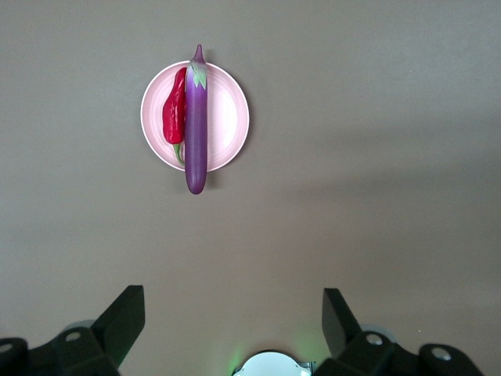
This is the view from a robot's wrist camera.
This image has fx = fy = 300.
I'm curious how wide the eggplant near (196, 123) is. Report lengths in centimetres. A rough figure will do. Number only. 4
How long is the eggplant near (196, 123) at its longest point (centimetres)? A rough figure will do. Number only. 24
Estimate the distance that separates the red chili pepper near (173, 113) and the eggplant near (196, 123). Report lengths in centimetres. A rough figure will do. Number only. 5
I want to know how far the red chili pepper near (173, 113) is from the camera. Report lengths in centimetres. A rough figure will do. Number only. 53
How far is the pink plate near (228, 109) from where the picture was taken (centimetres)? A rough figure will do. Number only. 56
